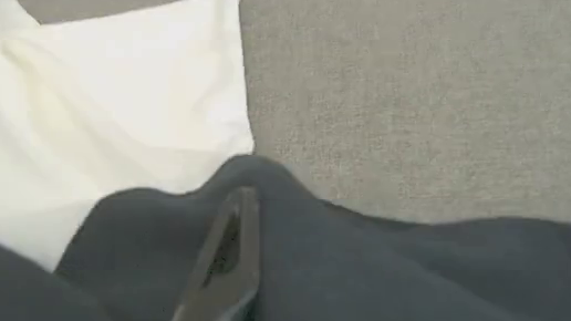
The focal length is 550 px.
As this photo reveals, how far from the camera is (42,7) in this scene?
34.7 cm

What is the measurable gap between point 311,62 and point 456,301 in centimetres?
14.2

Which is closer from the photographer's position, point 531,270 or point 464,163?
point 531,270

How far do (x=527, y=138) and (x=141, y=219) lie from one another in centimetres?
15.9

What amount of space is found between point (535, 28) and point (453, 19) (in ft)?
0.121

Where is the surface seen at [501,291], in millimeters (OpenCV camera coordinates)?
(71, 44, 189)

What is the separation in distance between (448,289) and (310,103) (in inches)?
4.47

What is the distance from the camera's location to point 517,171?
22.4 centimetres

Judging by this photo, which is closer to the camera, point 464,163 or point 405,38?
point 464,163

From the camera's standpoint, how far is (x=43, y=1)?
0.353 metres

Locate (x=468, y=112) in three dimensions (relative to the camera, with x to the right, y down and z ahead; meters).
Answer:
(0.078, -0.021, 0.242)

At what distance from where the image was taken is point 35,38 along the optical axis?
29.2cm

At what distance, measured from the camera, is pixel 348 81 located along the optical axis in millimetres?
262

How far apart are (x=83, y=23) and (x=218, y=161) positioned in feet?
0.448

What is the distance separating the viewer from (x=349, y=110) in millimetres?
252

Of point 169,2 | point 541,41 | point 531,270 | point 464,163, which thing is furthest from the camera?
point 169,2

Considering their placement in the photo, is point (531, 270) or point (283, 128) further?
point (283, 128)

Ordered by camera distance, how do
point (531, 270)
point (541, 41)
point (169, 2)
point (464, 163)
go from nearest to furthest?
1. point (531, 270)
2. point (464, 163)
3. point (541, 41)
4. point (169, 2)

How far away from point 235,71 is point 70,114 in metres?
0.083

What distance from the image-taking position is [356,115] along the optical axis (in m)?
0.250

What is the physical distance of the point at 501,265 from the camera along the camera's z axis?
19.2 cm

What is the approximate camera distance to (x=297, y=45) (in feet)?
0.928

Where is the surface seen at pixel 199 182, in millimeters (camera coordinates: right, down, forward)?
(-36, 9, 226)
